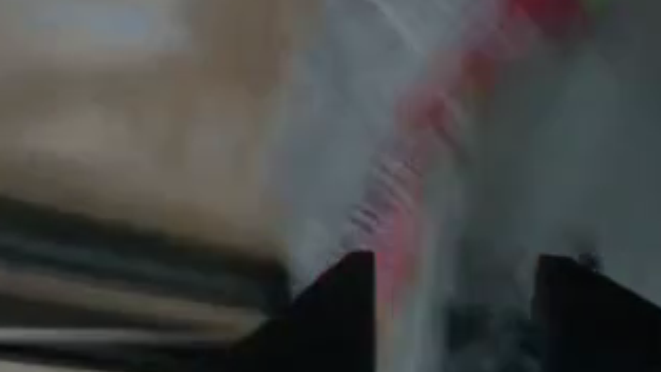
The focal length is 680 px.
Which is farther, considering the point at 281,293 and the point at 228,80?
the point at 281,293

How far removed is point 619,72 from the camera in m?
0.283

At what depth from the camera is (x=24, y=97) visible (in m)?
0.267

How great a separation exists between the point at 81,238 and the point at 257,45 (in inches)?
4.60

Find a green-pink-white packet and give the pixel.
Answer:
(447, 97)

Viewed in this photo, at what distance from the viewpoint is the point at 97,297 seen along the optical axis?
0.313m

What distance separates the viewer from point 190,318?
32.4cm

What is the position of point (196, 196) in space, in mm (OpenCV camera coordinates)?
(-57, 4, 302)

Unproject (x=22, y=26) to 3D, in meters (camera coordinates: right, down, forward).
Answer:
(-0.109, -0.057, 0.251)

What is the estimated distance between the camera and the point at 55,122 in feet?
0.901

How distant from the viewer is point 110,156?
286 millimetres

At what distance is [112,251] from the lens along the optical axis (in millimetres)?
307

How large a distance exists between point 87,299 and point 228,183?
3.23 inches

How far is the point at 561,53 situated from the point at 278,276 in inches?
6.51

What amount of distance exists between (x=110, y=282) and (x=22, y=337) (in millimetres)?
47

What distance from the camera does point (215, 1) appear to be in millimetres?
252
